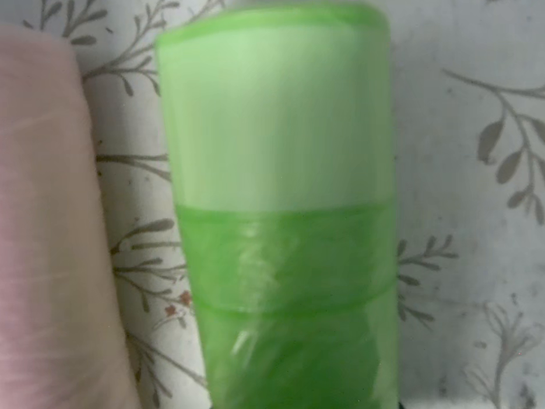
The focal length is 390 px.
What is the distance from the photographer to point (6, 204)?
0.250ft

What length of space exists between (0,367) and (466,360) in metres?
0.100

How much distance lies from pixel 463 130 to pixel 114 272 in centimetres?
9.9

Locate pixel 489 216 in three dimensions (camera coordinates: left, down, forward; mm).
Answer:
(-51, 3, 88)

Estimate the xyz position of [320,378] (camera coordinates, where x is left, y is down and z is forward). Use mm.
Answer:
(-8, 26, 63)

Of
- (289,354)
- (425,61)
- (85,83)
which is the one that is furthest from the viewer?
(85,83)

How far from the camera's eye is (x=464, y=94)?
84mm

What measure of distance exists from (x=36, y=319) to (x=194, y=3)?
7.2cm

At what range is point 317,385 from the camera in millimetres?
63

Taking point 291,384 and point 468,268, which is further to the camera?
point 468,268

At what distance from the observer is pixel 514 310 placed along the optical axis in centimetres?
9.0

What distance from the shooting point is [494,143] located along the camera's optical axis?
0.277 ft

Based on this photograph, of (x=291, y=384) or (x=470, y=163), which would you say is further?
(x=470, y=163)

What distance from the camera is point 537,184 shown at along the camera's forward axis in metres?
0.084

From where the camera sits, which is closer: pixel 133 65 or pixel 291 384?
pixel 291 384

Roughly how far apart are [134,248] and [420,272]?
0.252 feet

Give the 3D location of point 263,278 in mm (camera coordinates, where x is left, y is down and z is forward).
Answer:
(1, 11, 62)

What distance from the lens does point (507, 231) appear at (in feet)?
0.286

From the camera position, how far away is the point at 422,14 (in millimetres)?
83

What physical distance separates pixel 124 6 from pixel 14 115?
0.132ft

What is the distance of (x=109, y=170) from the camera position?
4.34 inches

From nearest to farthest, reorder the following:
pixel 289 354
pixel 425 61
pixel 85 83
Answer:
pixel 289 354 < pixel 425 61 < pixel 85 83

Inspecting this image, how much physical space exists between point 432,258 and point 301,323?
0.047m
